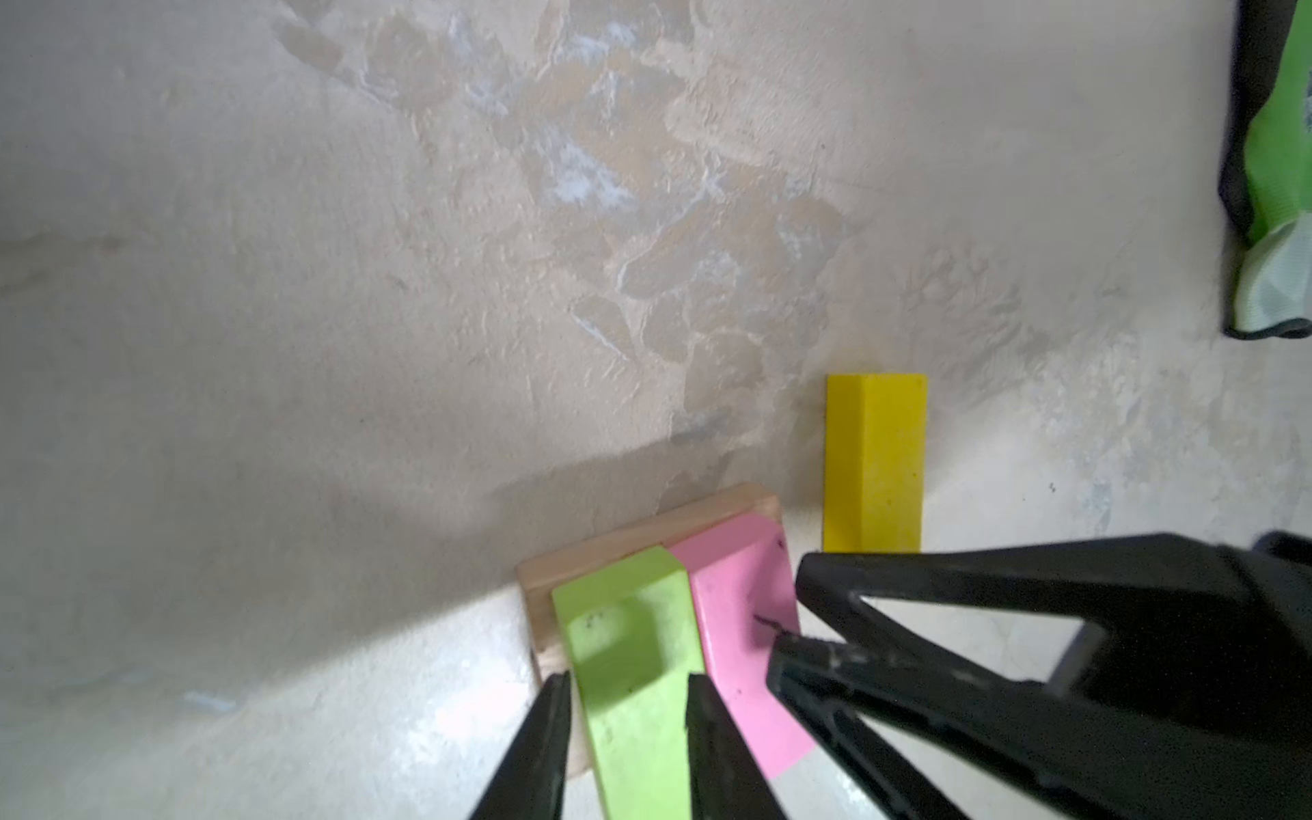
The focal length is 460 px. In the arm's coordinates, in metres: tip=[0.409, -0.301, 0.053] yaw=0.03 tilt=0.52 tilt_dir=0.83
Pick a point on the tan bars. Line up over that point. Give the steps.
Tan bars: pixel (603, 554)
Where the gripper would land: (615, 642)
Offset right in the image ≈ 0.004 m
Offset up in the image ≈ 0.011 m
Image right, in the arm's axes = (cos(yaw), sin(yaw)) = (cos(0.03), sin(0.03)) = (1.000, 0.030)
Image up, in the arm's axes = (-sin(yaw), cos(yaw)) = (-0.030, 1.000)
Move = offset right × image right + offset up × image up = 0.004 × (1.000, 0.030) + 0.011 × (-0.030, 1.000) = (0.004, 0.011) m
Goal = tip + move = (0.409, -0.301) + (0.004, 0.011) = (0.413, -0.290) m
Length of the move = √(0.004² + 0.011²) = 0.012 m
Lined up already (within 0.02 m)? 0.012 < 0.02, so yes
